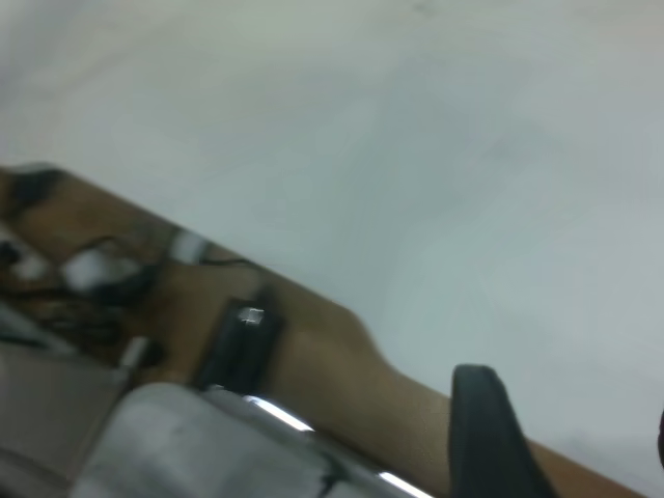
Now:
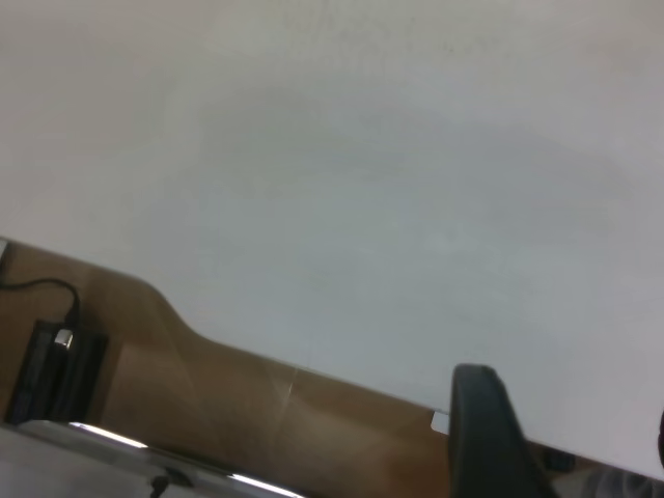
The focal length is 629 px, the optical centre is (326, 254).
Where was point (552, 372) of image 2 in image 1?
out of view
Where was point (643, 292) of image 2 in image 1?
out of view
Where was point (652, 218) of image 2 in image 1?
out of view
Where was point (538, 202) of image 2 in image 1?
out of view
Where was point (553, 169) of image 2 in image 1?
out of view
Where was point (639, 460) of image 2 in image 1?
out of view
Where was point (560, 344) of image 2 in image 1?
out of view
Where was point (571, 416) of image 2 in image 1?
out of view
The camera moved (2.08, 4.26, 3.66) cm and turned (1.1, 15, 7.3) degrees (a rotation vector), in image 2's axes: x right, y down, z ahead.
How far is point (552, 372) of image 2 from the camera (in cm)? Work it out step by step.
Match in image 1: out of view, so can't triangulate
Depth by eye ≈ 39.1 cm
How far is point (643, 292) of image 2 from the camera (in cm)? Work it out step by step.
Match in image 1: out of view, so can't triangulate
Depth by eye ≈ 40.0 cm
